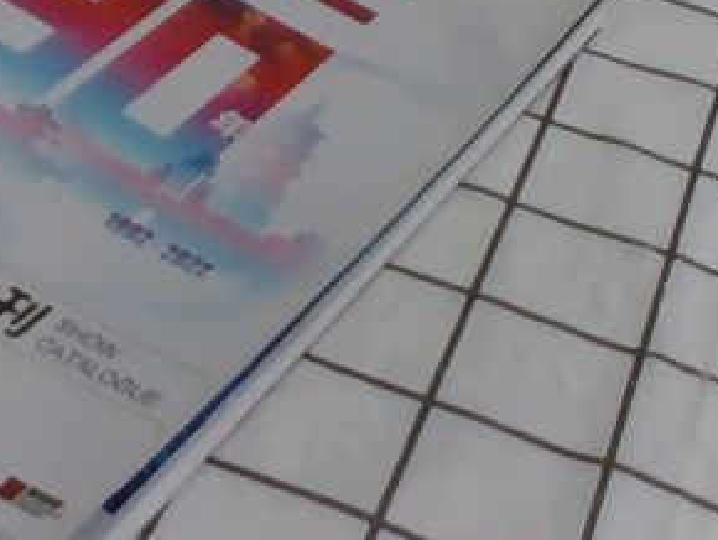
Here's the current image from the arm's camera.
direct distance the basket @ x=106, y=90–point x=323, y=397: Basket not found
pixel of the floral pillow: Not in view
